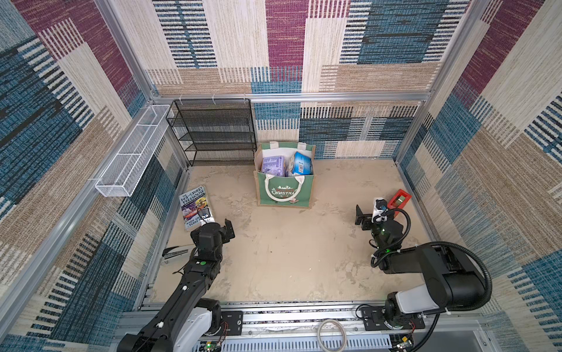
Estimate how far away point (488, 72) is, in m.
0.705
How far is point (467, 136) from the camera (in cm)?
79.1
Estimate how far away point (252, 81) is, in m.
0.921
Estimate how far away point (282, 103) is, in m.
1.008
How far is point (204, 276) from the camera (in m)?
0.580
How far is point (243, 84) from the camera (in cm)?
92.5
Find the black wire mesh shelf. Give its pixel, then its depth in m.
(211, 131), 1.118 m
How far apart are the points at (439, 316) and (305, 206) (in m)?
0.603
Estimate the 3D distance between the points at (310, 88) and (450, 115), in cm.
56.2
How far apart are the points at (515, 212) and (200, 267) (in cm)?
90.1
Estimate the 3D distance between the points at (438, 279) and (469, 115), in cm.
63.1
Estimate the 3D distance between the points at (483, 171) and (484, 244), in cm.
24.4
